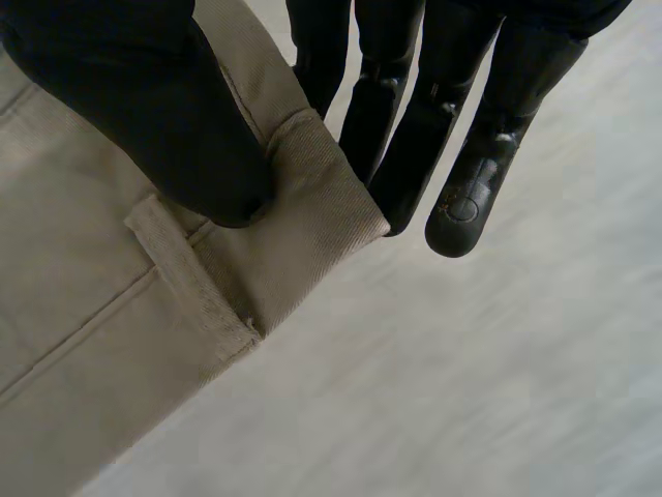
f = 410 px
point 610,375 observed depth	541 millimetres
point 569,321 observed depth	554 millimetres
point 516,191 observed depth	587 millimetres
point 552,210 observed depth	582 millimetres
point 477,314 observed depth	556 millimetres
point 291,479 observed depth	520 millimetres
